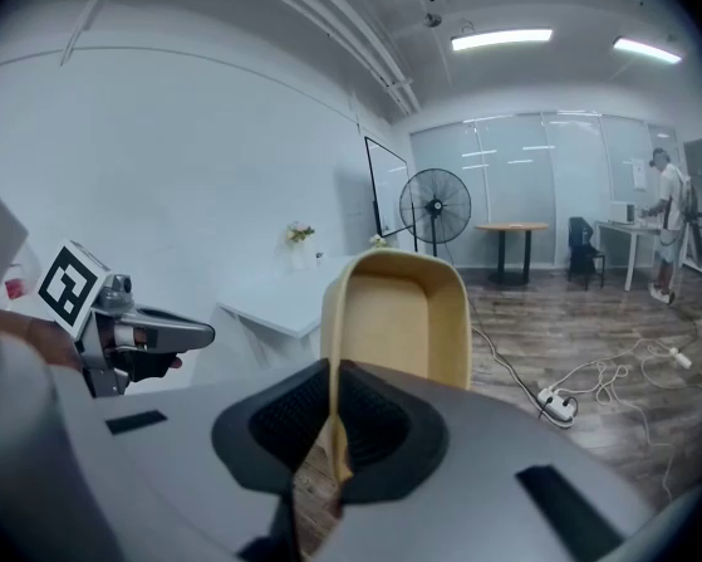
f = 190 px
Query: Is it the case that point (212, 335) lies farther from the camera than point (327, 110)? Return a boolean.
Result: false
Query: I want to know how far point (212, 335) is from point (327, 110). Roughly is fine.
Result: ~7 ft
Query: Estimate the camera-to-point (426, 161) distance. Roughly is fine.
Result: ~9 ft
